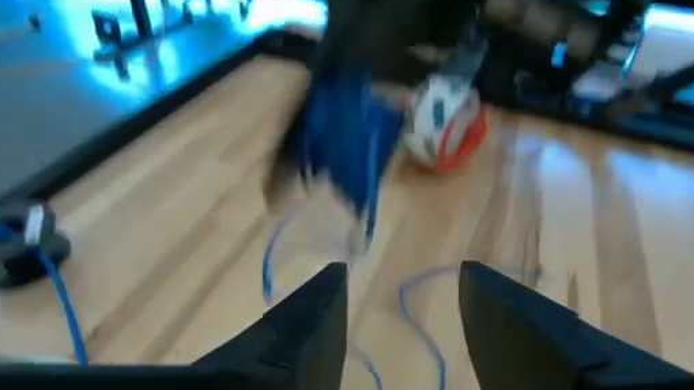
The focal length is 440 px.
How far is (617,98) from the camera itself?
1.788ft

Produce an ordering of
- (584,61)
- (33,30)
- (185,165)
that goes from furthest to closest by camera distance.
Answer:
(33,30)
(185,165)
(584,61)

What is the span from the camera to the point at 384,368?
0.991ft

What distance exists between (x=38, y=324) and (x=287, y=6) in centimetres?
342.8

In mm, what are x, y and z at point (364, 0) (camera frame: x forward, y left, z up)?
(150, -6, 66)

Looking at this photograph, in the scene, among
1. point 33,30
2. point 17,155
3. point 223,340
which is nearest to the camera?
point 223,340

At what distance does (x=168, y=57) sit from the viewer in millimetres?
2651

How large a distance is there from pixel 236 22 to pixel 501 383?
3440 millimetres

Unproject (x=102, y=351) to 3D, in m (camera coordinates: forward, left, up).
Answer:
(0.301, 0.169, -0.108)

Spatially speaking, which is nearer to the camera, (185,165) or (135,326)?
(135,326)

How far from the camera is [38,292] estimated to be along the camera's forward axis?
33.6cm

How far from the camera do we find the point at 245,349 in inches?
2.47

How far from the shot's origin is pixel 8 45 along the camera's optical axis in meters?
2.68

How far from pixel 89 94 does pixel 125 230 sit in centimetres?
225.8

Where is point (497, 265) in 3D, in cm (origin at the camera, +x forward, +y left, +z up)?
(38.3, -13.2, -6.2)

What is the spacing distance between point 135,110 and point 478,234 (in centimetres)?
40.4

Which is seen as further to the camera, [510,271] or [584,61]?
[510,271]

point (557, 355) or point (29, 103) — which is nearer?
point (557, 355)

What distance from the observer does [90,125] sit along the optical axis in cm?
205.1

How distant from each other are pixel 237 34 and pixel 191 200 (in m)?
2.85

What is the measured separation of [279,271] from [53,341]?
166 millimetres

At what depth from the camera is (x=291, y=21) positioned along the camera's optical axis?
2.546ft

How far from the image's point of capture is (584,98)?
59.4cm
